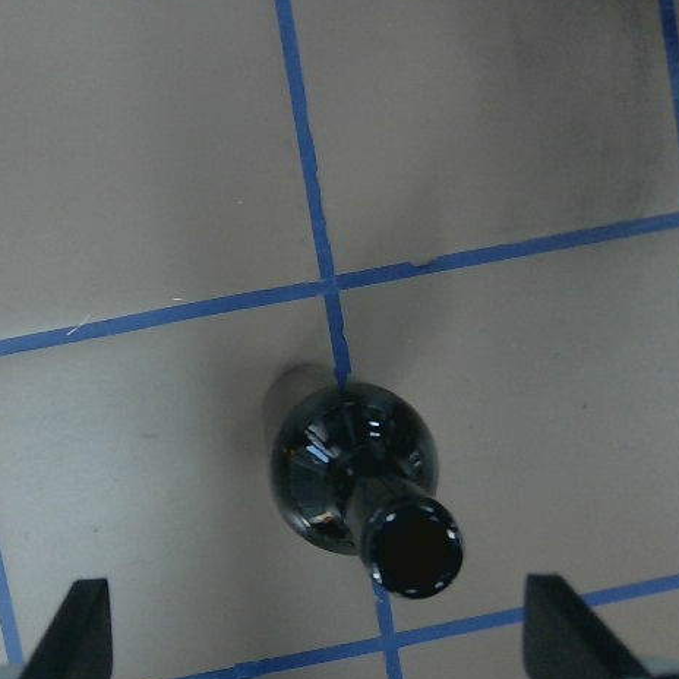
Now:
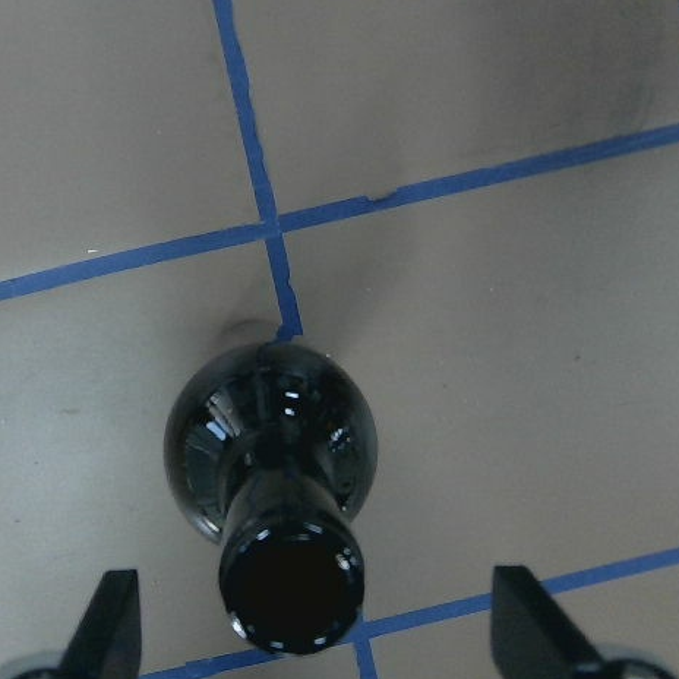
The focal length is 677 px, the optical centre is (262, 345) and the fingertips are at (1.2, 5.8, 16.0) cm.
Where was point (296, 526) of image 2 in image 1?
[414, 508]
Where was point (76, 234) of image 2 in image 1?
[164, 285]
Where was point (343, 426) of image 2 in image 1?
[415, 449]
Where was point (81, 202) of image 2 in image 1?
[170, 258]
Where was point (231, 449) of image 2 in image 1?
[335, 464]
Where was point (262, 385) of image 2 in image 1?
[350, 416]
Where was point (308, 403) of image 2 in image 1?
[387, 429]
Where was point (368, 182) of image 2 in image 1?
[412, 250]
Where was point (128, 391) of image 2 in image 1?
[200, 420]
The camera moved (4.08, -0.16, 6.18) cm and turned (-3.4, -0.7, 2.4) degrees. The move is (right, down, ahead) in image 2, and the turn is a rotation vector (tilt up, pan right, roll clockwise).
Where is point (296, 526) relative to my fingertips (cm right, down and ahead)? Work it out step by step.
Same point in image 1: (414, 508)
Lens distortion: small
With the camera's turn undone = (414, 508) rotated by (3.4, 0.7, -2.4) degrees = (427, 460)
Disparity in x = 427 - 296 = 131 px
Pixels from centre = 427 - 262 = 165 px
Depth = (focal length · move right - pixels from centre · move ahead) / disparity = (677 · 4.08 - 165 · 6.18) / 131 = (2762.16 - 1019.7) / 131 = 1742.46 / 131 = 13.3 cm
Right of the camera = (x - centre x) · depth / focal length = (296 - 262) · 13.3 / 677 = 0.7 cm
Down from the camera = (y - centre y) · depth / focal length = (526 - 345) · 13.3 / 677 = 3.6 cm
From the fingertips = (right, down, depth) - fingertips = (0.7, 3.6, 13.3) - (1.2, 5.8, 16.0) = (-0.5, -2.2, -2.7) cm
If I closed now, would that point be between the fingertips? no
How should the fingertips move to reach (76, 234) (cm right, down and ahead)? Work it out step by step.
Same point in image 1: (164, 285)
Lens distortion: small
With the camera's turn undone = (164, 285) rotated by (3.4, 0.7, -2.4) degrees = (169, 248)
Disparity in x = 169 - 76 = 93 px
Pixels from centre = 169 - 262 = -93 px
Depth = (focal length · move right - pixels from centre · move ahead) / disparity = (677 · 4.08 - (-93) · 6.18) / 93 = (2762.16 - (-574.74)) / 93 = 3336.9 / 93 = 35.9 cm
Right of the camera = (x - centre x) · depth / focal length = (76 - 262) · 35.9 / 677 = -9.9 cm
Down from the camera = (y - centre y) · depth / focal length = (234 - 345) · 35.9 / 677 = -5.9 cm
From the fingertips = (right, down, depth) - fingertips = (-9.9, -5.9, 35.9) - (1.2, 5.8, 16.0) = (-11.1, -11.7, 19.9) cm
If I closed now, would that point be between the fingertips? no
